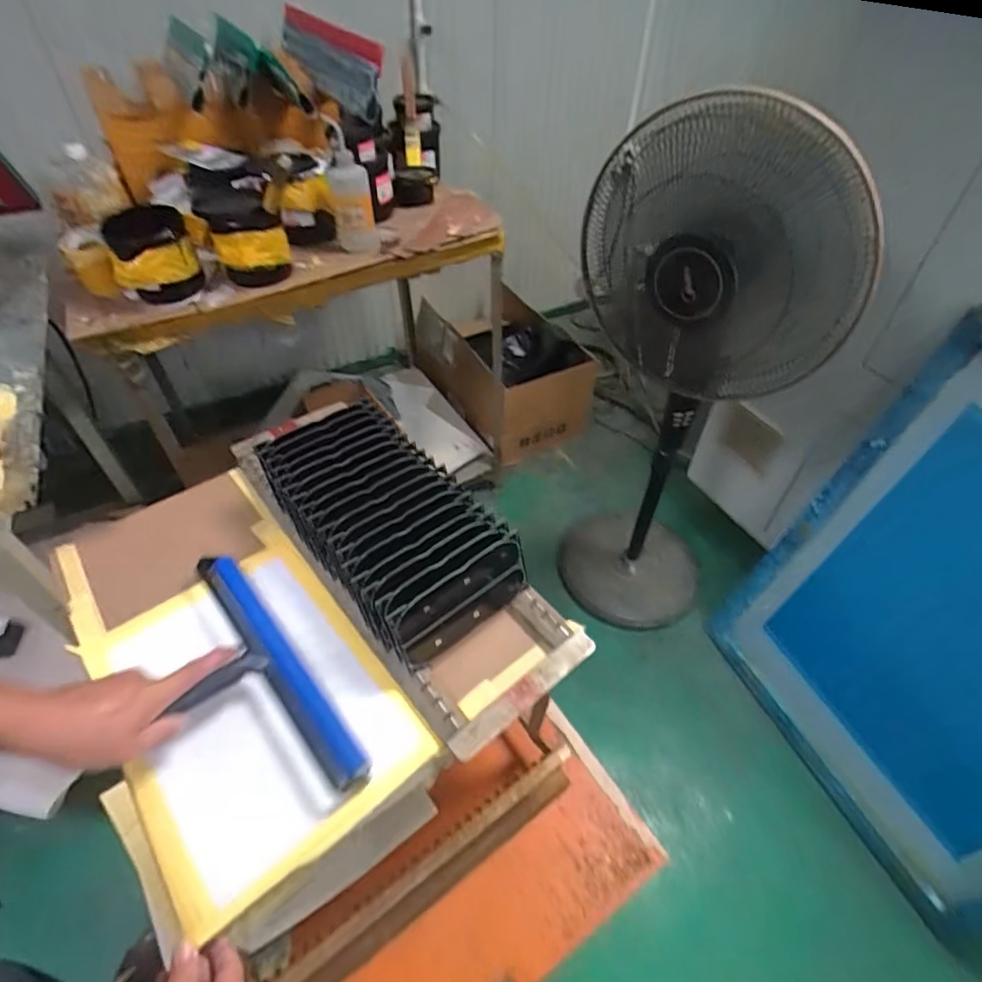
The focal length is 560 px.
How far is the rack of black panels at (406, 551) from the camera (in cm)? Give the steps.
Edges: (311, 421), (472, 630)
Actual span ≈ 31.4 cm
Span in the image = √((472 − 311)² + (630 − 421)²) = 264 px
Distance = focal length × actual span ÷ span in the image = 560 × 31.4 ÷ 264 = 66.6 cm
